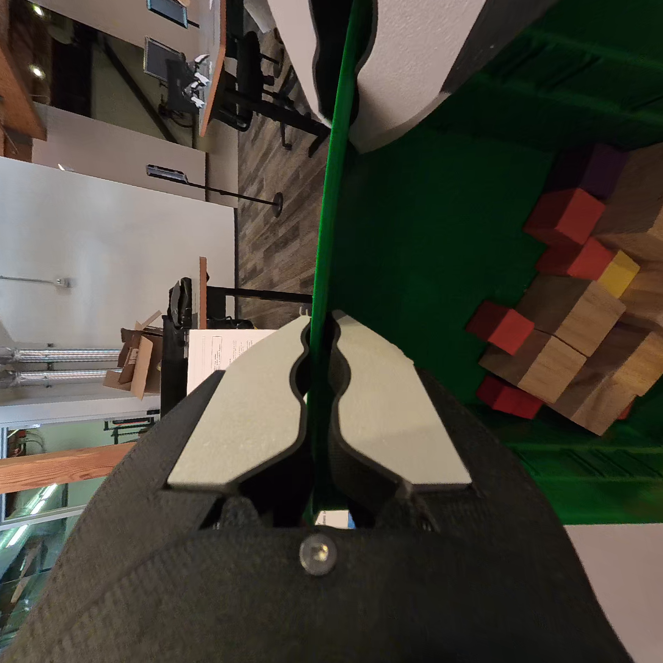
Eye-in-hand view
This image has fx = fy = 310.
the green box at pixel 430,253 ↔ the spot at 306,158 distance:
2.894 m
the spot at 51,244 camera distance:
3.512 m
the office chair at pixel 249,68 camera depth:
2.363 m
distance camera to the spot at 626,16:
0.115 m
